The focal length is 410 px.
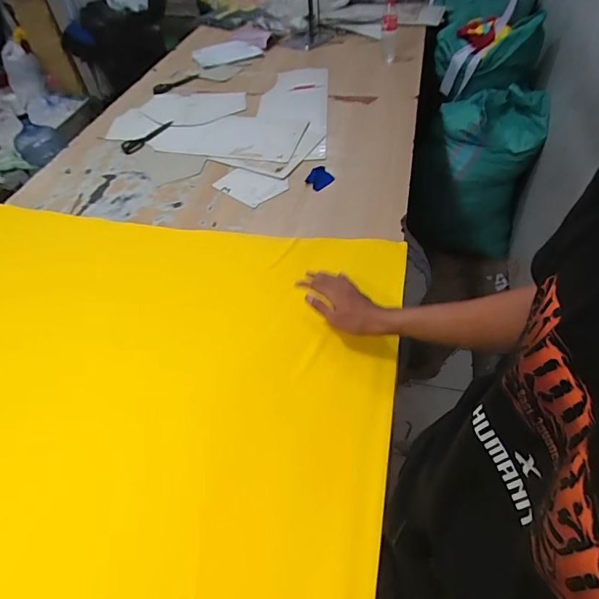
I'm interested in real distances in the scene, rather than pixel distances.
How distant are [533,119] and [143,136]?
1549 mm

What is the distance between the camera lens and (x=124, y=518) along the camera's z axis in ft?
2.041

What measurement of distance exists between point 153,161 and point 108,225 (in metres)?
0.480

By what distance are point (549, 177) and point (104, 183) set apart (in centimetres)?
156.3

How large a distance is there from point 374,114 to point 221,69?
2.613ft

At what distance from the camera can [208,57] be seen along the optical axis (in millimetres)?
1923

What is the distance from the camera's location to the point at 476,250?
181.7cm

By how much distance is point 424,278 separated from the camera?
160.4cm

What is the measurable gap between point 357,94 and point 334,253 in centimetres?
92.2

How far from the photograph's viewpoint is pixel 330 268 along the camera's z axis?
0.856 m

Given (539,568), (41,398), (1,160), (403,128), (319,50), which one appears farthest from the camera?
(1,160)

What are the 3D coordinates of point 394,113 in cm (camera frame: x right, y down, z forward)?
(32.8, -64.2, 141.2)

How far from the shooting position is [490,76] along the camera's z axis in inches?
66.24

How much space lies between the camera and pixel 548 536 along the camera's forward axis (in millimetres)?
229

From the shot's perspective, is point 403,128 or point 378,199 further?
point 403,128

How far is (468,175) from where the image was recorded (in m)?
1.676

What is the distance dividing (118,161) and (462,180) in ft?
4.284

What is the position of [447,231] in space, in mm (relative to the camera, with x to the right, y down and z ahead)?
(623, -285, 1719)

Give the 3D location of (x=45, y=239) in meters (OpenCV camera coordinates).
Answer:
(-0.583, -0.137, 0.937)

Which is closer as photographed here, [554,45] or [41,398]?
[41,398]

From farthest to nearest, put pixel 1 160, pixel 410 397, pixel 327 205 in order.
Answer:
1. pixel 1 160
2. pixel 410 397
3. pixel 327 205

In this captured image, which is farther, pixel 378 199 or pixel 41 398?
pixel 378 199

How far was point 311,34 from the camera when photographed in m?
1.776
